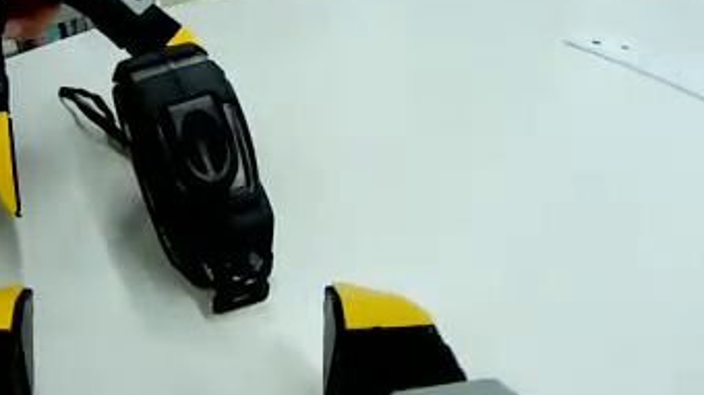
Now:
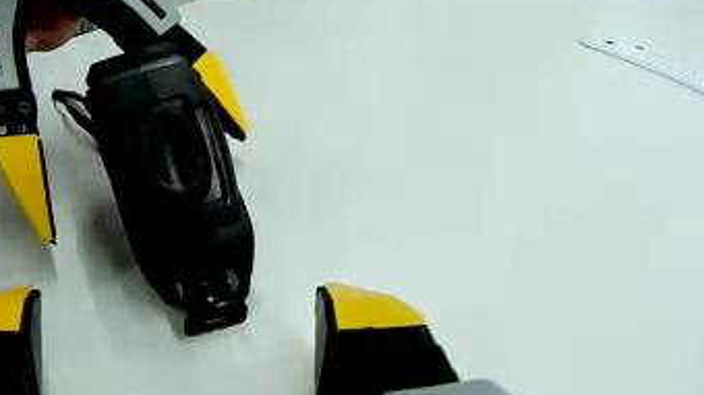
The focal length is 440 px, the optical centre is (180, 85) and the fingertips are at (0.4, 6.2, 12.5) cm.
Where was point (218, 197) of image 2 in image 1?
[242, 185]
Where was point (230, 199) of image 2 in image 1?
[253, 186]
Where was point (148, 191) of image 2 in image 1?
[178, 178]
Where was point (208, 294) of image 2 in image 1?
[233, 274]
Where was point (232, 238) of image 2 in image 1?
[255, 223]
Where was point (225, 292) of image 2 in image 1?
[249, 272]
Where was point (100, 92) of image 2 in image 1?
[128, 89]
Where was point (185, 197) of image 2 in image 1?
[213, 185]
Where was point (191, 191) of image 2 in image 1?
[219, 179]
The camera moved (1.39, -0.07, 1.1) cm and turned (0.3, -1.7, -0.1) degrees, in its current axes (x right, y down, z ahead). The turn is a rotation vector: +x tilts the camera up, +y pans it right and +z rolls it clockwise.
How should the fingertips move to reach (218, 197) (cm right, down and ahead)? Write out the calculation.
Same point in image 1: (242, 185)
Lens distortion: small
With the camera's turn undone = (242, 185) rotated by (-0.3, 1.7, 0.1) degrees = (255, 188)
Disparity in x = 255 - 218 = 37 px
Pixels from centre = 255 - 180 = 75 px
Depth = (focal length * move right - pixels from centre * move ahead) / disparity = (440 * 1.39 - 75 * 1.1) / 37 = (611.6 - 82.5) / 37 = 529.1 / 37 = 14.3 cm
Right of the camera = (x - centre x) * depth / focal length = (218 - 180) * 14.3 / 440 = 1.2 cm
Down from the camera = (y - centre y) * depth / focal length = (197 - 85) * 14.3 / 440 = 3.6 cm
From the fingertips = (right, down, depth) - fingertips = (1.2, 3.6, 14.3) - (0.4, 6.2, 12.5) = (0.8, -2.6, 1.8) cm
Would closing now pinch that exact spot? no
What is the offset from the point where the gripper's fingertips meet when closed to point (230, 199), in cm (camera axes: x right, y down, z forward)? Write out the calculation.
Same point in image 1: (253, 186)
Lens distortion: small
With the camera's turn undone = (253, 186) rotated by (-0.3, 1.7, 0.1) degrees = (266, 189)
Disparity in x = 266 - 230 = 36 px
Pixels from centre = 266 - 180 = 86 px
Depth = (focal length * move right - pixels from centre * move ahead) / disparity = (440 * 1.39 - 86 * 1.1) / 36 = (611.6 - 94.6) / 36 = 517 / 36 = 14.4 cm
Right of the camera ≈ 1.7 cm
Down from the camera ≈ 3.9 cm
From the fingertips = (right, down, depth) - fingertips = (1.7, 3.9, 14.4) - (0.4, 6.2, 12.5) = (1.3, -2.3, 1.9) cm
Would closing now pinch that exact spot? no
